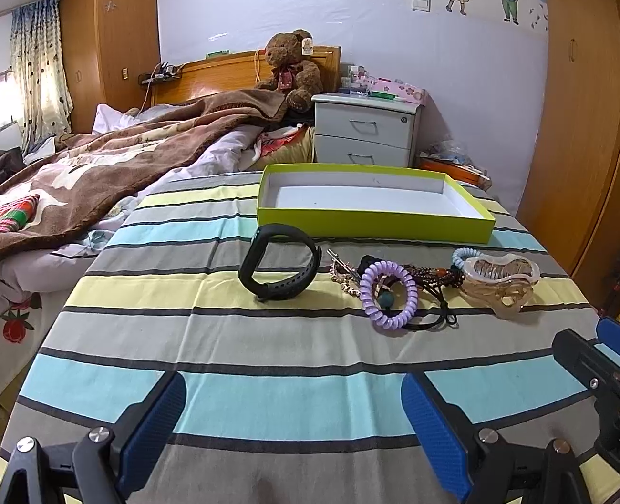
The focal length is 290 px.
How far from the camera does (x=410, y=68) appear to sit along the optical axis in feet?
4.028

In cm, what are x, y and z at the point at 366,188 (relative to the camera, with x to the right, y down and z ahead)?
(8.4, -9.5, 42.2)

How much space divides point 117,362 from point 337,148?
1.125m

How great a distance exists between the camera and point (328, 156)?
1.178 meters

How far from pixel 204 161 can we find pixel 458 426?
0.763 metres

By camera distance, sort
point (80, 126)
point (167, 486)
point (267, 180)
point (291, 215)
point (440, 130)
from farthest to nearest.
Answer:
point (80, 126), point (440, 130), point (267, 180), point (291, 215), point (167, 486)

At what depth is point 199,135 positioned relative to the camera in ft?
2.989

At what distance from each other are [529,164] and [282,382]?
1646mm

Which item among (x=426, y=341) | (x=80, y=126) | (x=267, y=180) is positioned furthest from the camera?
(x=80, y=126)

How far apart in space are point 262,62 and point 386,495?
185.9 centimetres

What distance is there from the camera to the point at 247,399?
0.518 ft

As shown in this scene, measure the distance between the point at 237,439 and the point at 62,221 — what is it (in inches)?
24.77

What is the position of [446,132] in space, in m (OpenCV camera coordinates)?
(0.703, -0.636, 1.314)

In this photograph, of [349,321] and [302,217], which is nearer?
[349,321]

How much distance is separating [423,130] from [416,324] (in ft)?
4.743

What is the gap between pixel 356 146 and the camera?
1109mm

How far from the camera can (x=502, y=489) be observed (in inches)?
1.64

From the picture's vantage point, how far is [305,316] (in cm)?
21.7

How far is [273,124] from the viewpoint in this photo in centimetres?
109.8

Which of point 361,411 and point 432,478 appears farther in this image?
point 361,411

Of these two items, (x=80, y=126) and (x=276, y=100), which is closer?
(x=276, y=100)

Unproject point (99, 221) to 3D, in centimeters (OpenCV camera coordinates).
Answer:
(-42.0, -7.7, 48.0)

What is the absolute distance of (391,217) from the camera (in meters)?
0.294
